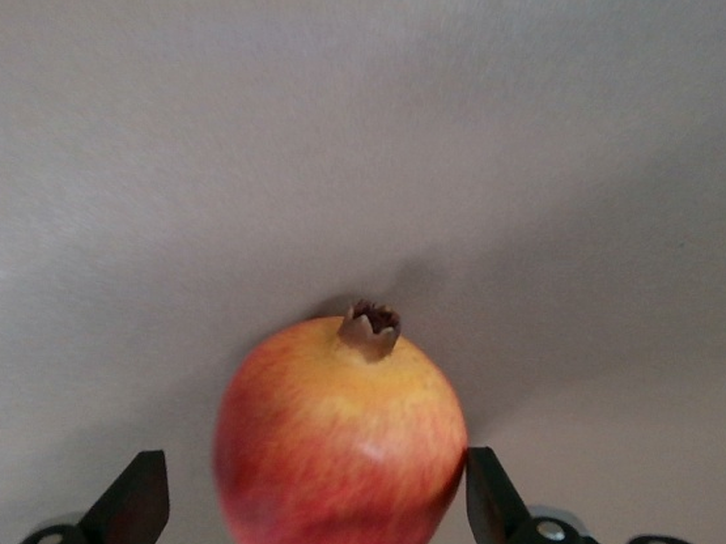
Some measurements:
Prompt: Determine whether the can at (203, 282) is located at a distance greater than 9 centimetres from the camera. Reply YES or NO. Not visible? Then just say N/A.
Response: N/A

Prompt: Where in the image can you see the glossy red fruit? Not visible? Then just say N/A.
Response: (340, 447)

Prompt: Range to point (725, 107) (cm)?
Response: 16.5 centimetres

